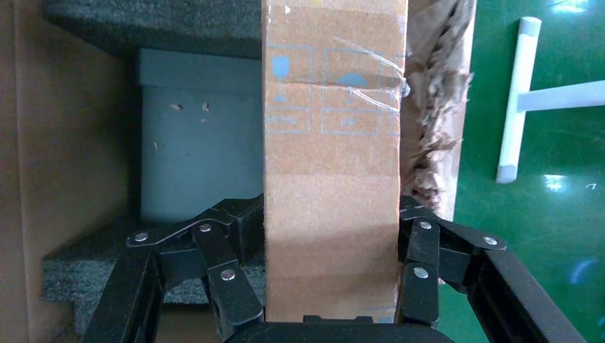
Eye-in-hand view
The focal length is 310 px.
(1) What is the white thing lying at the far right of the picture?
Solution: A white T-shaped object
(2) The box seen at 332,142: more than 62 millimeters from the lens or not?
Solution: Yes
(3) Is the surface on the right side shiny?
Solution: Yes, it reflects light
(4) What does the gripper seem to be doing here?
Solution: It seems to be gripping a piece of brown cardboard over an open, foam-lined box.
